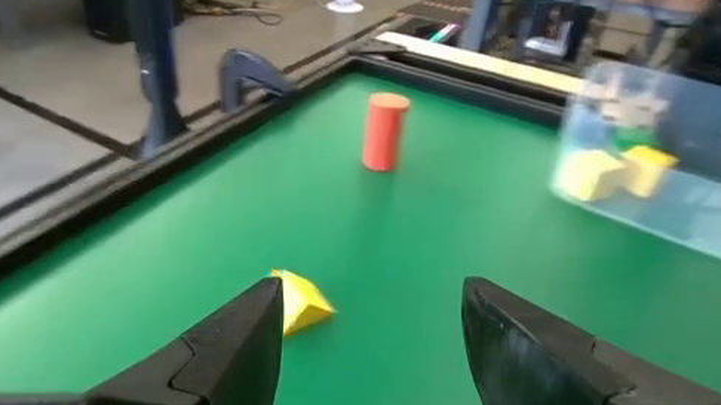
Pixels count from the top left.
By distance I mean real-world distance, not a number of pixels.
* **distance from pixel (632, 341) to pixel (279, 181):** 27.1 cm.
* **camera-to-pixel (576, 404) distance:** 6.6 cm.
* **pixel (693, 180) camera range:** 34.7 cm.
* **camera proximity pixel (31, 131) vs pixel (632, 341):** Pixel (632, 341).
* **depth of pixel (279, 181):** 39.6 cm.
